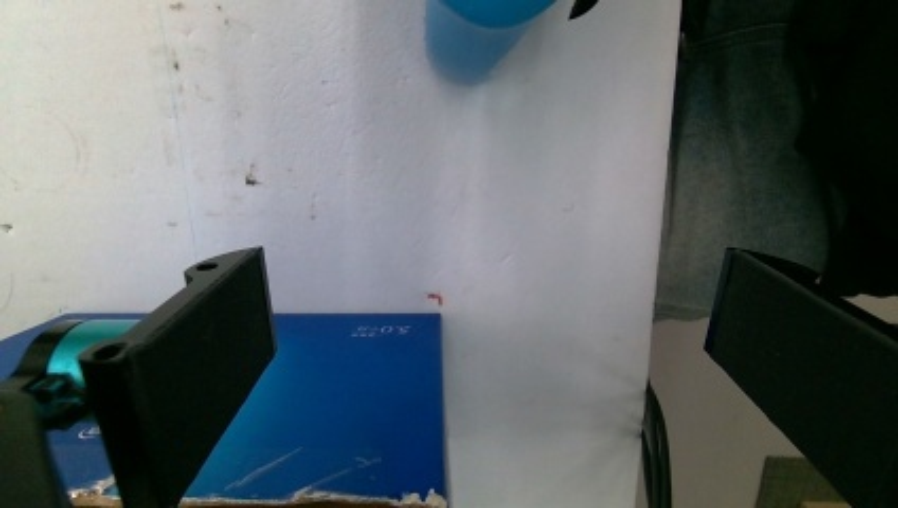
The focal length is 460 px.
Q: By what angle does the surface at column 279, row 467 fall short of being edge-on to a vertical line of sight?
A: 0°.
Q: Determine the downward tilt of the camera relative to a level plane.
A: 77°.
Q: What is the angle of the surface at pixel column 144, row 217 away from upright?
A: 90°.
